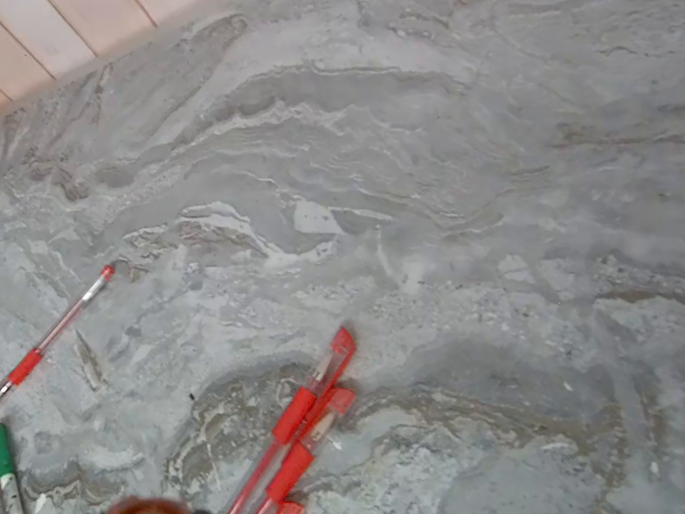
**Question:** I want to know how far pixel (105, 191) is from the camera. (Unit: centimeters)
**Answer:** Roughly 45.5 cm.

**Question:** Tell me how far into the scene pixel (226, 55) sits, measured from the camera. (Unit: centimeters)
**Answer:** Estimated at 46.2 cm.

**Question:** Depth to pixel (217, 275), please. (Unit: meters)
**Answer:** Pixel (217, 275) sits about 0.384 m away.

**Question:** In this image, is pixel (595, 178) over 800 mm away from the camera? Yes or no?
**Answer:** no

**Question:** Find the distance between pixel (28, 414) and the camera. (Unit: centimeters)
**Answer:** Roughly 39.4 cm from the viewpoint.

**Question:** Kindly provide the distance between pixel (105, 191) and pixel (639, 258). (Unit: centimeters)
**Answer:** It's about 34.9 cm.

